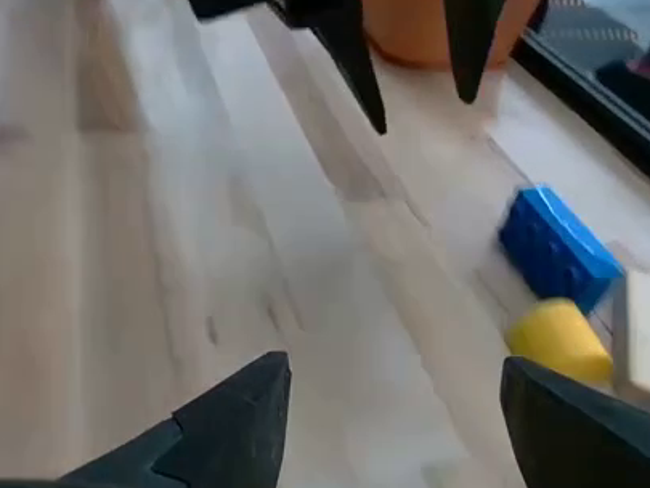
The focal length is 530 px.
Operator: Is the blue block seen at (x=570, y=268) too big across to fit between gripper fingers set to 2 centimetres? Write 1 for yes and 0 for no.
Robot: 1
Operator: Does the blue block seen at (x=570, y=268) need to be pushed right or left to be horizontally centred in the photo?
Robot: Left.
